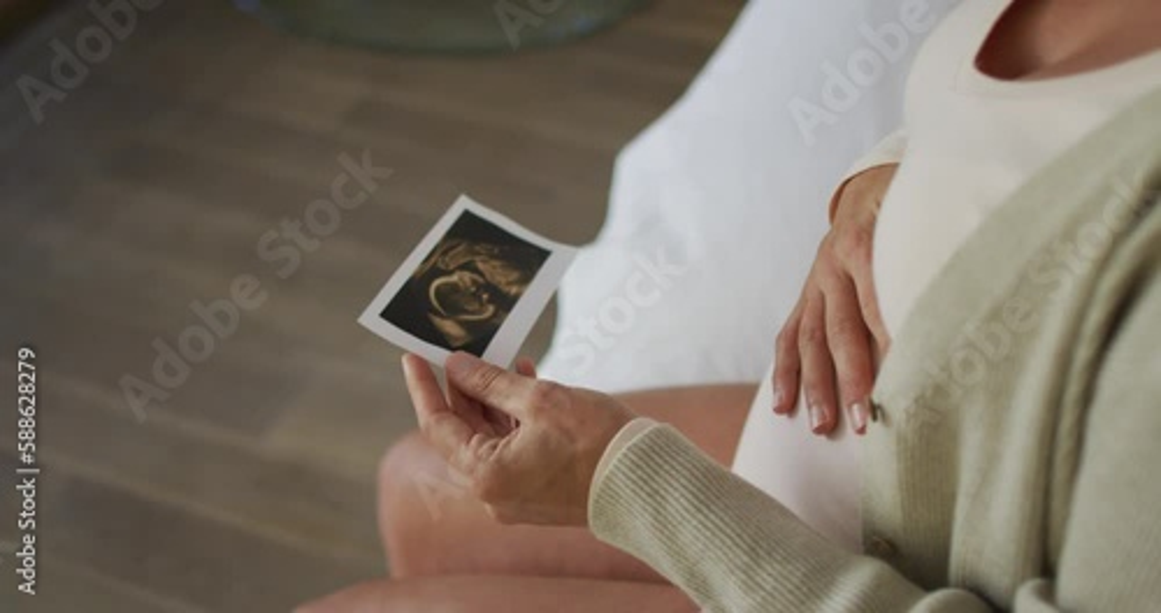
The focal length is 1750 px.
How far is the spot at pixel x=811, y=147 located from the ultrasound photo at x=470, y=286? [cm] Return JSON.
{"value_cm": 25.8}

Does the spot at pixel x=811, y=147 or the spot at pixel x=330, y=458 sit farther from the camera? Return JSON.
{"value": "spot at pixel x=330, y=458"}

Answer this for the image: the ultrasound photo closer to the camera than the spot at pixel x=660, y=465? Return JSON.
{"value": false}

please estimate depth for the spot at pixel x=219, y=365
[cm] Return JSON.
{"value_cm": 137.4}

Say how far the spot at pixel x=660, y=465 is from the spot at pixel x=330, y=458. [cm] Return JSON.
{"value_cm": 58.0}

